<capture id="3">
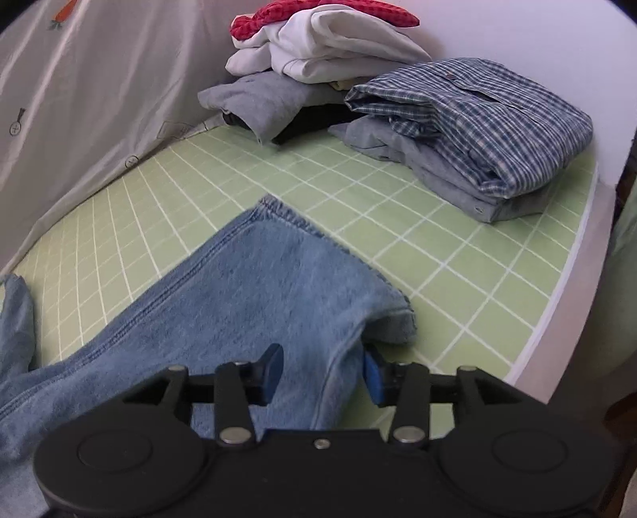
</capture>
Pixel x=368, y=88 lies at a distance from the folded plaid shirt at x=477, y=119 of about 12.3 cm.
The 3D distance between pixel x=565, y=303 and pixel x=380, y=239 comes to 17.5 cm.
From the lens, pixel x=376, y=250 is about 24.6 cm away.
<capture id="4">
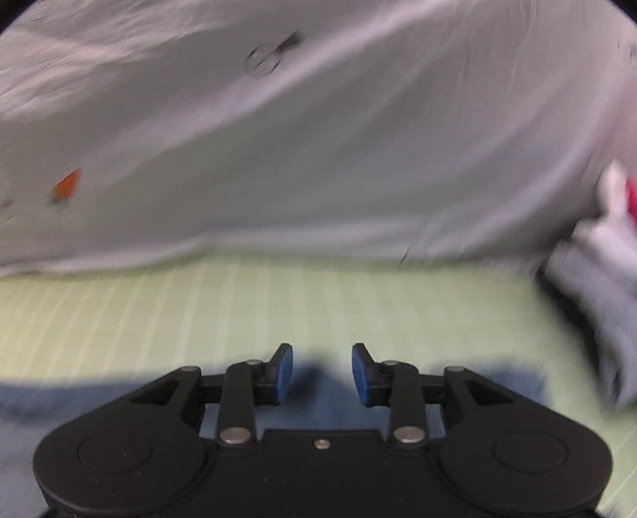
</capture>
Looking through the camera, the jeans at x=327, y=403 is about 20.3 cm away.
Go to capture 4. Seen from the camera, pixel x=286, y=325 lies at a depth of 27.3 cm.
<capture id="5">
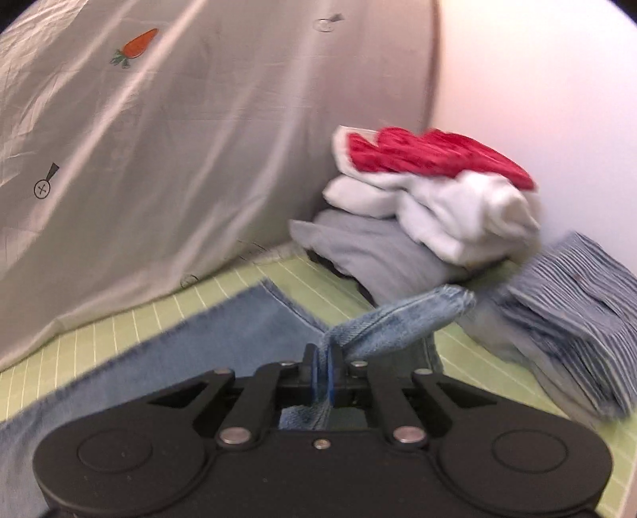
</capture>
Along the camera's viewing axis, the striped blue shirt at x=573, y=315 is 21.9 cm out.
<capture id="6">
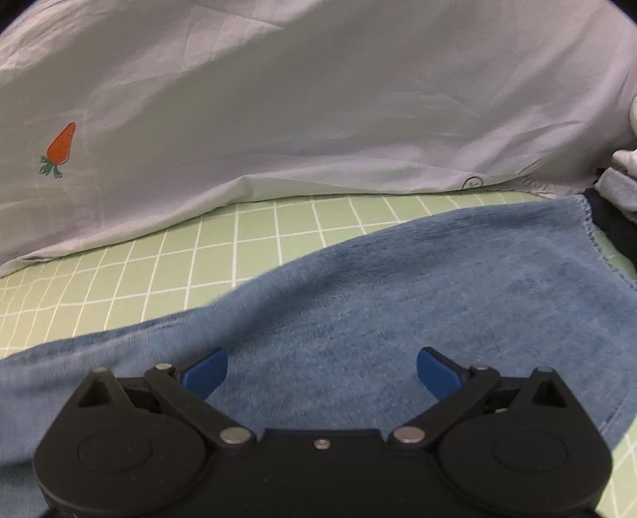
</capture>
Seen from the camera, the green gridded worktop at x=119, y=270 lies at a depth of 23.0 cm.
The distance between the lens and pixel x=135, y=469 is 3.9 cm.
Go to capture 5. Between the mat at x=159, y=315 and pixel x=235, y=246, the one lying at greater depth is pixel x=235, y=246.
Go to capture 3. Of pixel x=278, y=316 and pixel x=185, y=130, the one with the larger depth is pixel x=185, y=130.
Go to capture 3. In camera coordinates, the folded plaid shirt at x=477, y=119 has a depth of 20.8 cm.
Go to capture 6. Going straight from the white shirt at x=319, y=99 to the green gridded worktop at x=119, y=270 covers 23.8 cm.
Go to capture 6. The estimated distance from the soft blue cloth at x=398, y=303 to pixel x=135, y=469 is 17.2 cm.
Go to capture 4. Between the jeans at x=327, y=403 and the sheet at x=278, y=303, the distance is 12.1 cm.
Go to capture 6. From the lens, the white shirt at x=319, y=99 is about 22.2 cm away.
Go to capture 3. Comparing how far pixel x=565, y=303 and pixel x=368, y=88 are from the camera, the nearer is pixel x=565, y=303.
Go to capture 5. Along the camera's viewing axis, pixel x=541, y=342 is 25.8 cm out.
